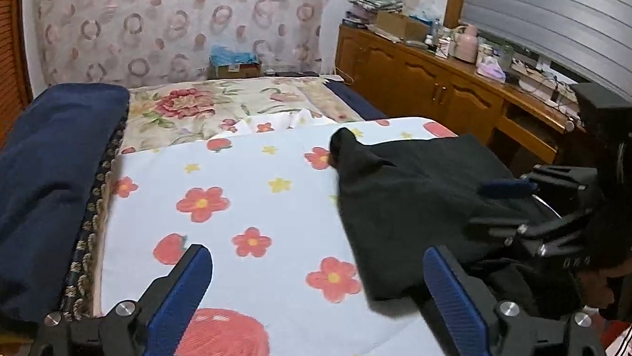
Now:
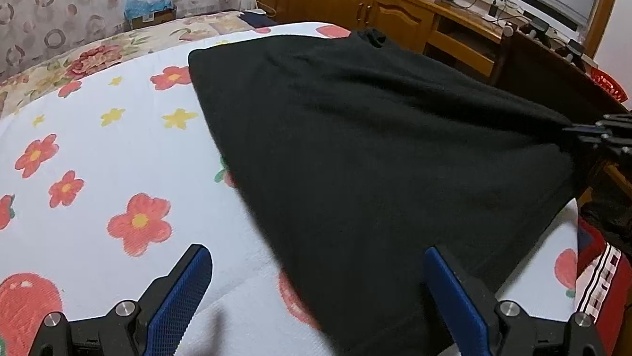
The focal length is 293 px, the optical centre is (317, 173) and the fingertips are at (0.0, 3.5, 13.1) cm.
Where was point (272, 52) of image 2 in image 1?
[411, 156]
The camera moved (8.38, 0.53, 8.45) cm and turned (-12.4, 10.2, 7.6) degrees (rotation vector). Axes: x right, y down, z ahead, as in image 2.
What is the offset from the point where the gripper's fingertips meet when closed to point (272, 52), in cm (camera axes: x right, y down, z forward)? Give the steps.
Same point in image 1: (411, 156)
Lens distortion: too large to triangulate
Estimated depth ≈ 26.6 cm
Right of the camera ≈ -4.4 cm
Down from the camera ≈ -11.8 cm
Offset = (right, down, depth) - fingertips = (-4.4, -11.8, 26.6) - (0.0, 3.5, 13.1) = (-4.4, -15.3, 13.5) cm
Between the fingers? no
